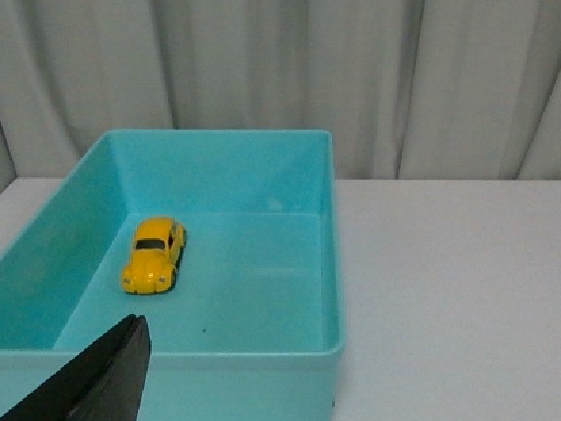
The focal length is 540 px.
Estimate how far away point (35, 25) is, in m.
0.563
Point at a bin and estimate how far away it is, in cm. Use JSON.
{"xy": [285, 402], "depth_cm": 32.9}
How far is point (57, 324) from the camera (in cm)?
44.4
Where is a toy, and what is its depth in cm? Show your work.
Position in the image: (155, 253)
Edges: (132, 251), (178, 262)
Span in the image = √((178 − 132)² + (262 − 251)²) = 47 px
Actual span ≈ 4.3 cm
Depth = focal length × actual span / span in the image = 540 × 4.3 / 47 = 49.4 cm
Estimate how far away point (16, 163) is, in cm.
65.0
